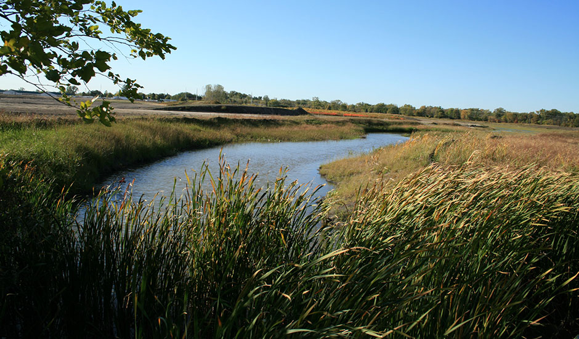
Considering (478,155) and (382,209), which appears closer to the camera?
(382,209)

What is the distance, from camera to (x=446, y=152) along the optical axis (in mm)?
11289

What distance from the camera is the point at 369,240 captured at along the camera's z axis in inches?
117

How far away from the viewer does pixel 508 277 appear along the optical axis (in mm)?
3605

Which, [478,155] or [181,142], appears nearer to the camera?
[478,155]

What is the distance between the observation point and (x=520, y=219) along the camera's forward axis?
394 cm

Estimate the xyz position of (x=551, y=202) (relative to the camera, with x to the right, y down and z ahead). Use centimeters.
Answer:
(313, 39, 457)

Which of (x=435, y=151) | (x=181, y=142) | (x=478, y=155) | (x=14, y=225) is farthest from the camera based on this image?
(x=181, y=142)

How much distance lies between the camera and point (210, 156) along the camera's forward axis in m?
18.2

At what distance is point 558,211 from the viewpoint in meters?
4.48

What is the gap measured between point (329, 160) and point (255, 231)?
620 inches

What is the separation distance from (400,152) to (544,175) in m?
8.19

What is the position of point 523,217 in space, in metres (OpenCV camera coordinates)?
(2.42, 0.49, 3.95)

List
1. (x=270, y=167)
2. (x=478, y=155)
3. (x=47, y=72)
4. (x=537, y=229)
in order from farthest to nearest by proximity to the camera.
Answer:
(x=270, y=167), (x=478, y=155), (x=537, y=229), (x=47, y=72)

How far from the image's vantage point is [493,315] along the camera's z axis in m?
2.75

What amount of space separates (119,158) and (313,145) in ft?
48.5

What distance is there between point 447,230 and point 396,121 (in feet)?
165

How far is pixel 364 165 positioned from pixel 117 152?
917 cm

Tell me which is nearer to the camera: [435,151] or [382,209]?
[382,209]

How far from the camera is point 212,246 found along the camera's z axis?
121 inches

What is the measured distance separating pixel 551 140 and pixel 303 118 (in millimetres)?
26481

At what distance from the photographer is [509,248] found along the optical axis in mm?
3756

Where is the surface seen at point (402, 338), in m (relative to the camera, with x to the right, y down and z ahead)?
(0.82, 1.22, 2.78)
